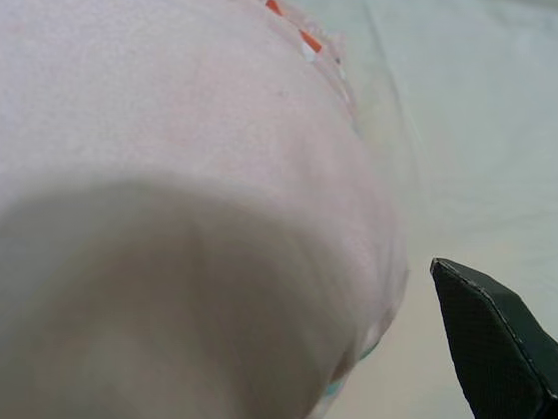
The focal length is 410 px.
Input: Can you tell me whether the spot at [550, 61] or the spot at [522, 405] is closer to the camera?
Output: the spot at [522, 405]
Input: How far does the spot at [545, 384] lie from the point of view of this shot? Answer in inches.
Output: 2.7 in
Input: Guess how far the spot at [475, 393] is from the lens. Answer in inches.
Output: 3.4 in
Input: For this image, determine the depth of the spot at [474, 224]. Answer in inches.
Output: 14.2 in
